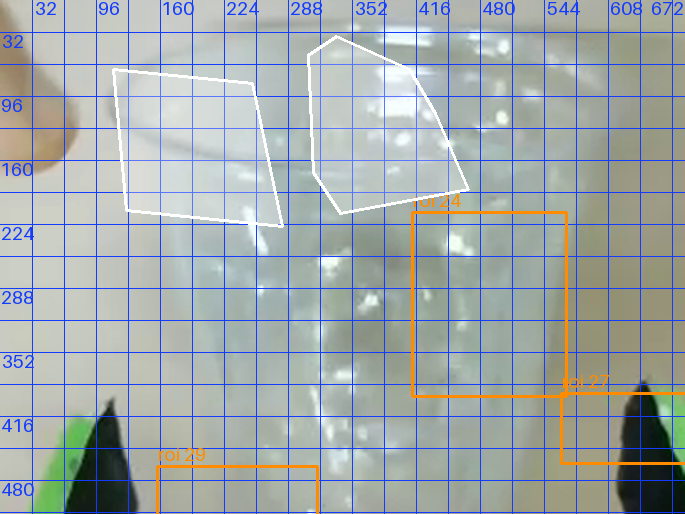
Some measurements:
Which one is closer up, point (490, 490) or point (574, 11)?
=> point (574, 11)
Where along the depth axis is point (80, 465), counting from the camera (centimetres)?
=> 12.3
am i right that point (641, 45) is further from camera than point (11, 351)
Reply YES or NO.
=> NO
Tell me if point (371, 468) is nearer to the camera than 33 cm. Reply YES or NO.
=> YES
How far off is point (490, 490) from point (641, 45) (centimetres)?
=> 11.6
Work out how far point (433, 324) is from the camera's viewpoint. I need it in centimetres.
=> 20.9
